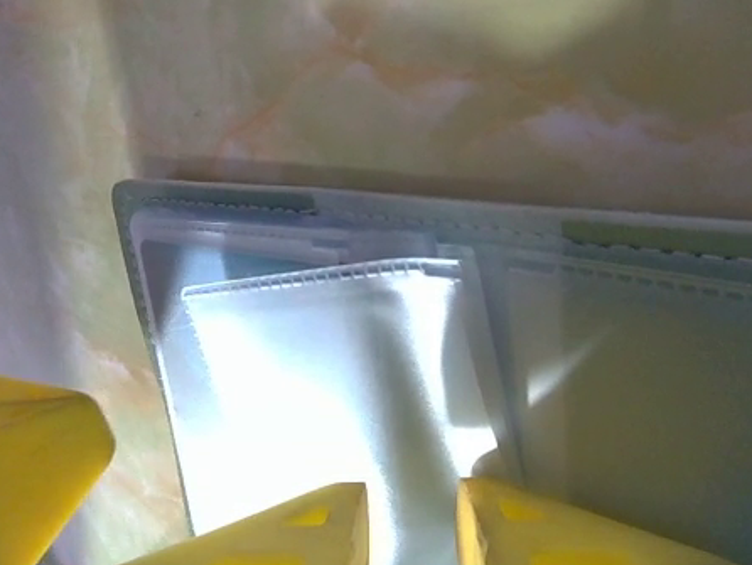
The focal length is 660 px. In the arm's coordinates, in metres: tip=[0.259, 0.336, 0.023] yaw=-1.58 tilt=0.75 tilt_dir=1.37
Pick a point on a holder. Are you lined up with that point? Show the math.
Holder: pixel (703, 405)
Spot straight below the gripper: (438, 494)
Offset right in the image: about 0.034 m
Offset up in the image: about 0.024 m
Image right, in the arm's axes = (cos(yaw), sin(yaw)) = (cos(-1.58), sin(-1.58)) = (-0.009, -1.000)
Image up, in the arm's axes = (-sin(yaw), cos(yaw)) = (1.000, -0.009)
Move = offset right * image right + offset up * image up = 0.034 * (-0.009, -1.000) + 0.024 * (1.000, -0.009) = (0.024, -0.034) m
Goal = tip + move = (0.259, 0.336) + (0.024, -0.034) = (0.283, 0.302) m
Distance to move = sqrt(0.024^2 + (-0.034)^2) = 0.042 m
Lined up (within 0.02 m)? 0.042 >= 0.02, so no
